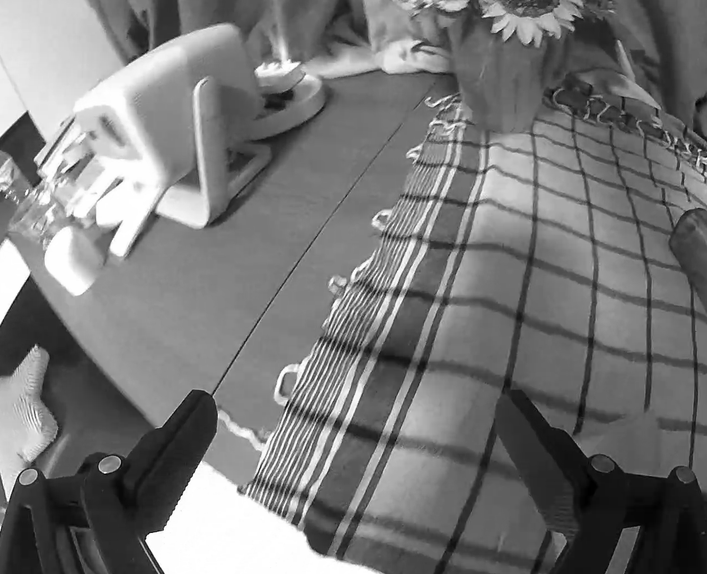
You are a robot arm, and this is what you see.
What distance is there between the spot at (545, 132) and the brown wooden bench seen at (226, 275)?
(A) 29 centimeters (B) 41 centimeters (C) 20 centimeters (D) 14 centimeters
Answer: (B)
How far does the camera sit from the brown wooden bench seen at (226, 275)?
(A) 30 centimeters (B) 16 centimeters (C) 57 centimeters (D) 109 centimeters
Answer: (A)
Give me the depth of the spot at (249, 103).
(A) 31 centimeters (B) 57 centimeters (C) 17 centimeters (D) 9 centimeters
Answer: (A)
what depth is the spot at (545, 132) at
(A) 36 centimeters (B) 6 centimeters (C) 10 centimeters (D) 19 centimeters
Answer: (A)
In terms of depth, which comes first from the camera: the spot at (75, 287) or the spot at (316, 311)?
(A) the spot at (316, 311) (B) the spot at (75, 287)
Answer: (A)
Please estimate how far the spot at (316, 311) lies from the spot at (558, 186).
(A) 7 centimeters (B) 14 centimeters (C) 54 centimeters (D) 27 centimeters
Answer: (D)
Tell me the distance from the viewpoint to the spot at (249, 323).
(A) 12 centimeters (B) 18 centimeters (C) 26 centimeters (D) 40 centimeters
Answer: (C)
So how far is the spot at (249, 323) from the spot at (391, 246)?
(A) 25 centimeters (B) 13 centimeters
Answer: (B)
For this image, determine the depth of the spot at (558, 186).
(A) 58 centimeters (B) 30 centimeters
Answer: (B)
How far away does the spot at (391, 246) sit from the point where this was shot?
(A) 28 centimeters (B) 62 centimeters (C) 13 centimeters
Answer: (A)
